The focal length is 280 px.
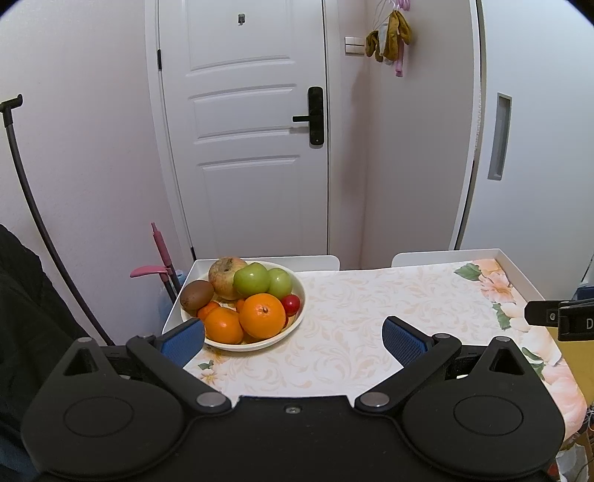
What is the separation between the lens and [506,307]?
0.410m

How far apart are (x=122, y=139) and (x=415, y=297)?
113.6cm

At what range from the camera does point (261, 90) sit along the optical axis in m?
1.082

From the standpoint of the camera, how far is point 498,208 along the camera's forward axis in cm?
53.6

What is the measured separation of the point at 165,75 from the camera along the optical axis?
100.3cm

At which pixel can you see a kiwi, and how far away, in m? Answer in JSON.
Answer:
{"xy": [197, 295], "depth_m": 0.398}

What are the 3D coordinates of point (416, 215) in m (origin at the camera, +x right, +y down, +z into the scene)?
(0.374, -0.129, 0.782)

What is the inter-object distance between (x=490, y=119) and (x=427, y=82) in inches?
9.00

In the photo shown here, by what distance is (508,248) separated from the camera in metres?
0.604

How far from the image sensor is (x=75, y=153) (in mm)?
622

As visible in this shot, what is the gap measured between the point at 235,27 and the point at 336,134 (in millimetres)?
714

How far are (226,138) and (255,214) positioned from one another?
42.8 centimetres

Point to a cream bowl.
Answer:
(297, 323)

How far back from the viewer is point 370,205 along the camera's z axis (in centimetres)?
130.0

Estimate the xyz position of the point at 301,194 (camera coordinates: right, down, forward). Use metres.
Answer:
(0.038, -0.314, 1.364)

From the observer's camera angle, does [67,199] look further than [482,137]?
Yes

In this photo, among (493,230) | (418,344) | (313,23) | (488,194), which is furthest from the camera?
(313,23)

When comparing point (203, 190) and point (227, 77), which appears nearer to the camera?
point (227, 77)

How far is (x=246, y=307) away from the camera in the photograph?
357mm

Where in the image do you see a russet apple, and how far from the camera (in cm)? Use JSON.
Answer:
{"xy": [224, 271], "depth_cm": 44.7}
